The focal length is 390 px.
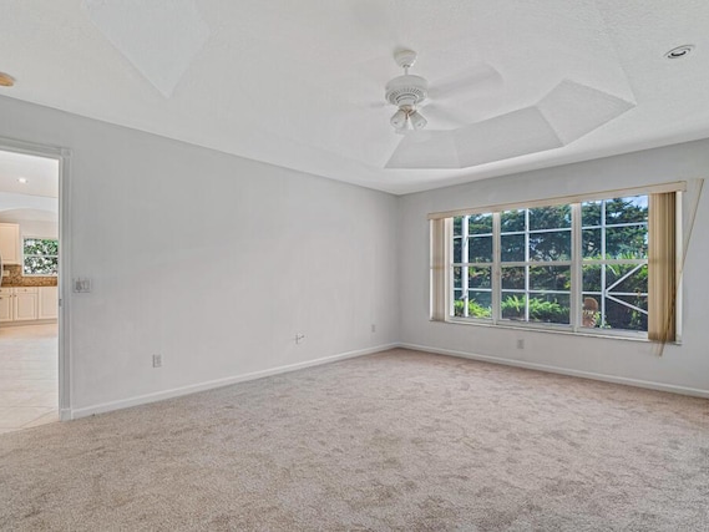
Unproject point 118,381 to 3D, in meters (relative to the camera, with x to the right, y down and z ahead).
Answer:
(-2.09, 1.03, 3.34)

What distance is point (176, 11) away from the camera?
2188 millimetres

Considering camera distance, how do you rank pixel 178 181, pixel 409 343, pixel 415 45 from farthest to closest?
pixel 409 343 > pixel 178 181 > pixel 415 45

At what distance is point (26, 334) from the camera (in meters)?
7.15

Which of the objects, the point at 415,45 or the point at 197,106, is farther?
the point at 197,106

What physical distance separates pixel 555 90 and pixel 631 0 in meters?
1.32

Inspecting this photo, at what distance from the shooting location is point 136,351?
11.3 feet

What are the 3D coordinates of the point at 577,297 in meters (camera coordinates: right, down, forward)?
(2.65, 0.37, 4.73)

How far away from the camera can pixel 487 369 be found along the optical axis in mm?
4897

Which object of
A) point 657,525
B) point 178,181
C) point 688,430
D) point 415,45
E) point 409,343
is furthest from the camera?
point 409,343

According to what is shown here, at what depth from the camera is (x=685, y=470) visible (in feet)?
8.06

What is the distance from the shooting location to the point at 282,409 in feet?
11.2

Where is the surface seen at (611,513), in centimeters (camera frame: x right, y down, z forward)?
(129, 125, 200)

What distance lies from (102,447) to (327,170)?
3651mm

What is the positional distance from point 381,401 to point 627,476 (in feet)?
6.14

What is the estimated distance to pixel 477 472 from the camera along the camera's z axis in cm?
238

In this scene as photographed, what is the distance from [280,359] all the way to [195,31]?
3.46 metres

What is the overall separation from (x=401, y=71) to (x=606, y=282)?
349 cm

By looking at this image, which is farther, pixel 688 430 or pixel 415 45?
pixel 688 430

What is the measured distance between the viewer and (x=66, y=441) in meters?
2.67

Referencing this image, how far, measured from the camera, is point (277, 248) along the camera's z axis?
15.2ft

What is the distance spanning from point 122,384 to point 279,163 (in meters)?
2.83

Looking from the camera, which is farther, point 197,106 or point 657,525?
point 197,106
